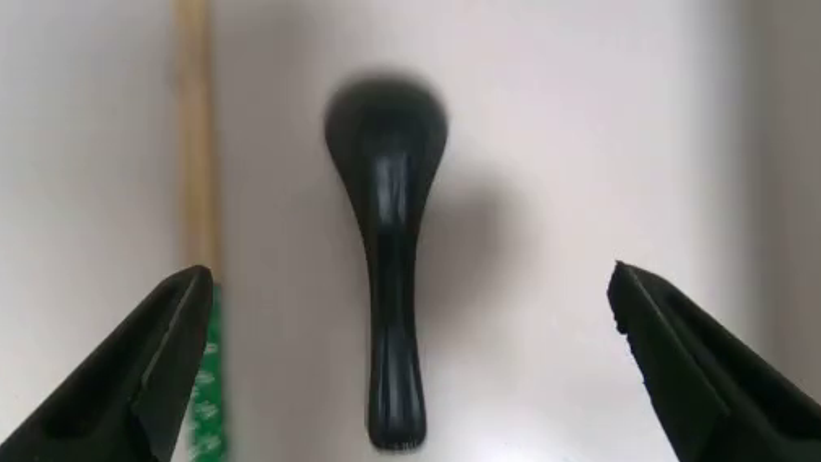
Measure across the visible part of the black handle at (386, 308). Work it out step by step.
Physical size ~ 13.9 cm
Opposite edges: (386, 80), (386, 449)
Size in the image = 449 - 80 = 369 px
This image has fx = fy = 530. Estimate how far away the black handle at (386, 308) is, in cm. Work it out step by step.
Distance = focal length * physical size / size in the image = 530 * 13.9 / 369 = 20.0 cm
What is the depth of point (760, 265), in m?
0.20
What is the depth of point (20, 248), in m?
0.21
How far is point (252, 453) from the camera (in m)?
0.20
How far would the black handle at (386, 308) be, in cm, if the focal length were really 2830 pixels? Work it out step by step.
Distance = focal length * physical size / size in the image = 2830 * 13.9 / 369 = 106.6 cm
